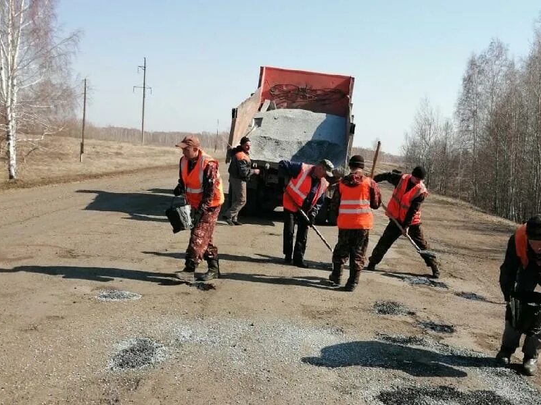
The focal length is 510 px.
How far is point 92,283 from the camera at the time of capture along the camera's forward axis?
5.77m

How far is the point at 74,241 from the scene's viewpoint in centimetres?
786

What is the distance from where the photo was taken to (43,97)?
17.6m

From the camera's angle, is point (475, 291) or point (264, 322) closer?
point (264, 322)

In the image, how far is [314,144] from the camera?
10.9 m

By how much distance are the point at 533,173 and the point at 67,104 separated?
70.9 feet

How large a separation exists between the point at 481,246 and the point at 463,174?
2944cm

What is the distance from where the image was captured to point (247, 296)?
5701mm

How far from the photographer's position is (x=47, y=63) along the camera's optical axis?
17153 millimetres

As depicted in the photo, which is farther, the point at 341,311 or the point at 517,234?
the point at 341,311

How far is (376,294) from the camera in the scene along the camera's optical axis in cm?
620

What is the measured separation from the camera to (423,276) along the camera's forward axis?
24.1ft

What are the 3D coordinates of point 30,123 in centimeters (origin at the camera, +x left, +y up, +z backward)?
(812, 267, -1747)

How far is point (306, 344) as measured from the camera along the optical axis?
4.38 metres

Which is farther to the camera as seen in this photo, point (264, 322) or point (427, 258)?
point (427, 258)

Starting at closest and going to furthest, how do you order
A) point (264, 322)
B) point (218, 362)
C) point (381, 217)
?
point (218, 362) → point (264, 322) → point (381, 217)

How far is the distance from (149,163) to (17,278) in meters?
23.1

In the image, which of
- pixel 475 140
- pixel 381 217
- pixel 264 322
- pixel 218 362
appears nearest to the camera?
pixel 218 362

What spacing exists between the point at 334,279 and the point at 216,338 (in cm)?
245

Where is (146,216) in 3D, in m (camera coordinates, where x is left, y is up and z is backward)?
(2.53, -0.28, -10.51)

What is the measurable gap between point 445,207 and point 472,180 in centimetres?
1597

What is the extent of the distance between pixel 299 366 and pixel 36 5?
16.7m

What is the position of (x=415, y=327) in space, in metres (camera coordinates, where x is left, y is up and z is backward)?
(-1.43, -1.23, -5.06)
